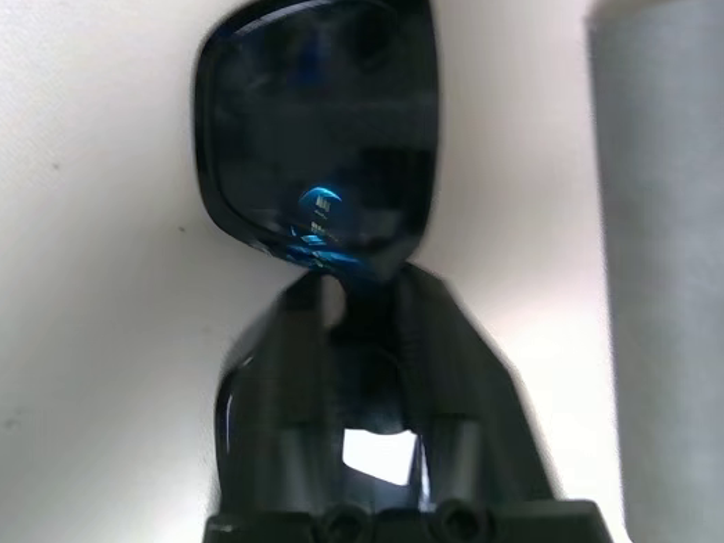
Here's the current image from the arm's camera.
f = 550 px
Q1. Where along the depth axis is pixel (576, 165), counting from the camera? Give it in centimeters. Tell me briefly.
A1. Along the camera's viewing axis, pixel (576, 165) is 15.5 centimeters out.

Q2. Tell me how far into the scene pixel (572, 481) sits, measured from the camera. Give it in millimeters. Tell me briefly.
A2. Pixel (572, 481) has a depth from the camera of 172 millimeters.

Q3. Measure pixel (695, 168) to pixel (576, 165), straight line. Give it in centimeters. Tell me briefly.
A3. Between pixel (695, 168) and pixel (576, 165), the distance is 2.8 centimeters.

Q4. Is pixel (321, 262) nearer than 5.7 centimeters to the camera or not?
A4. nope

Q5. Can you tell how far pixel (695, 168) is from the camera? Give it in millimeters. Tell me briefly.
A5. From where the picture was taken, pixel (695, 168) is about 139 millimeters away.

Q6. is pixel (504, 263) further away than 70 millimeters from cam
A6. yep

